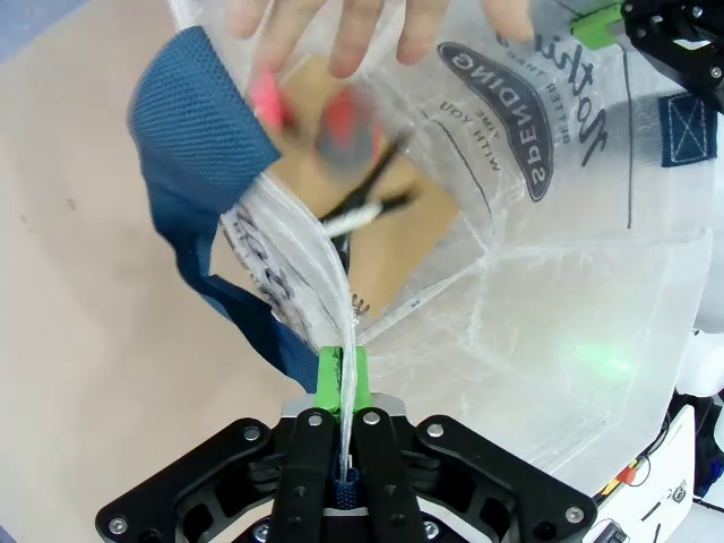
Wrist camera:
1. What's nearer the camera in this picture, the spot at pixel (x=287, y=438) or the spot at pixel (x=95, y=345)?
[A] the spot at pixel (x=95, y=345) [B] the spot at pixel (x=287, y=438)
B
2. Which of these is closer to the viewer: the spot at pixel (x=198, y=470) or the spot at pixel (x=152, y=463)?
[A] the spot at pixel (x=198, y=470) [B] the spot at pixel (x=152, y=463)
A
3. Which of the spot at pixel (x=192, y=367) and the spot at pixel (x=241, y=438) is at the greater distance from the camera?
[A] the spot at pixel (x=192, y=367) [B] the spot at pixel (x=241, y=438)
A
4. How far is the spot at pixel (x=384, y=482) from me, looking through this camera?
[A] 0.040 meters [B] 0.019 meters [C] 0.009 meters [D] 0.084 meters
D
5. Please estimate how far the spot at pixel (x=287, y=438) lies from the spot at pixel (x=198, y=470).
0.027 meters
